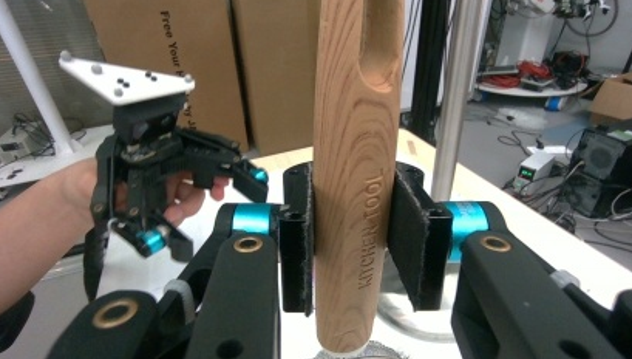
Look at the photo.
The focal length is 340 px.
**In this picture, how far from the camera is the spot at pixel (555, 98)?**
Roughly 255 cm.

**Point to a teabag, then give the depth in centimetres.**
Not in the image.

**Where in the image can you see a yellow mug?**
Not visible.

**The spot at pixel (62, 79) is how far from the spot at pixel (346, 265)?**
Roughly 277 cm.

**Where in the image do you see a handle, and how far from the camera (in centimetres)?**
(356, 147), 8 cm

